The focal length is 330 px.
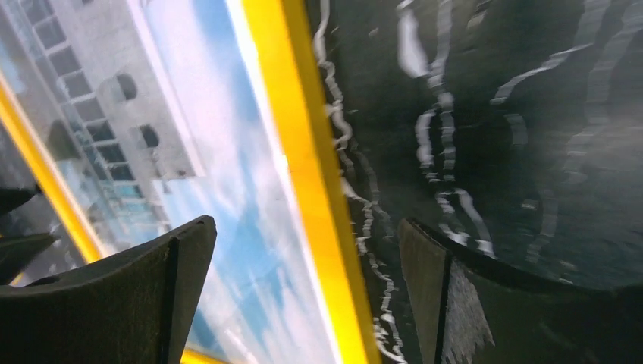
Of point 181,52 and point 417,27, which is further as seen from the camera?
point 181,52

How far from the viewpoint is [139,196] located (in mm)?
276

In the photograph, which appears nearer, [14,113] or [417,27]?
[417,27]

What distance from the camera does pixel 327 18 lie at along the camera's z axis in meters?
0.150

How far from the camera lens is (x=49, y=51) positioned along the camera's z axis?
242mm

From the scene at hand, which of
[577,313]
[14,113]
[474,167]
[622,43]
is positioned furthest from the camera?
[14,113]

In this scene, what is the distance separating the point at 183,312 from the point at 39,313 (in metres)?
0.063

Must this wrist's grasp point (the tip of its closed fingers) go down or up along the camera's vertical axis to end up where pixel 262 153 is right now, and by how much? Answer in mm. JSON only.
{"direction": "up", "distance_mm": 36}

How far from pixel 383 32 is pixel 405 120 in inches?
1.57

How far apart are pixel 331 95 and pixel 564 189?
112 millimetres

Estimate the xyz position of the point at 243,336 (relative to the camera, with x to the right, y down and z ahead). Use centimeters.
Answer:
(-7.2, 13.9, 30.2)

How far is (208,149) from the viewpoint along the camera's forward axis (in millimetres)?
213

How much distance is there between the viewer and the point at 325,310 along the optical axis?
0.222m

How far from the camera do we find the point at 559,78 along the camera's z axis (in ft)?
0.399

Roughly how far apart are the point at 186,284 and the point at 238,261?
13.8cm

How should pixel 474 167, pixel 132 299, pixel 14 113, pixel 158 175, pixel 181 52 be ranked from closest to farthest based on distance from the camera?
pixel 132 299
pixel 474 167
pixel 181 52
pixel 158 175
pixel 14 113

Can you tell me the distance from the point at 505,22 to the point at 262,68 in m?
0.105

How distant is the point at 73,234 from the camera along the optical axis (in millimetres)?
357

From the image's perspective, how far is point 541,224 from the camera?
0.147 m

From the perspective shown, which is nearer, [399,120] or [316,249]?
[399,120]

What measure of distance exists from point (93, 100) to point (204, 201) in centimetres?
11.5

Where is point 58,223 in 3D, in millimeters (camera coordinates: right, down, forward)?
(-338, 49, 417)

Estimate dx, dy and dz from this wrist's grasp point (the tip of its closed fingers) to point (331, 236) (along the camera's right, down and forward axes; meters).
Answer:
(0.013, 0.011, 0.036)

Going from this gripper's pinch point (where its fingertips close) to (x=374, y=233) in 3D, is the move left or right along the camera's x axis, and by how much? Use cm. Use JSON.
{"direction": "right", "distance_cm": 3.8}

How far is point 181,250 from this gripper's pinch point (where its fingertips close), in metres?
0.055

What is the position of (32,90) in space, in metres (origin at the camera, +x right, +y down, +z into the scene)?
(-0.247, -0.081, 0.278)

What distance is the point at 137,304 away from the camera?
0.282 ft
